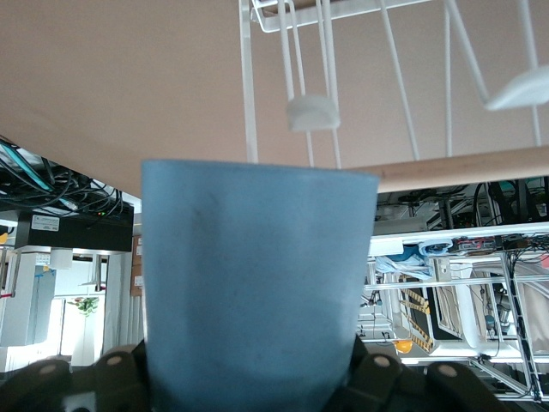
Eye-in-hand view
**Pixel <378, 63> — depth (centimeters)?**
About 35.0cm.

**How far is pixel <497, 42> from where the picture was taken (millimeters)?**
About 326mm.

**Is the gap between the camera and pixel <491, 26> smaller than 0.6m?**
Yes.

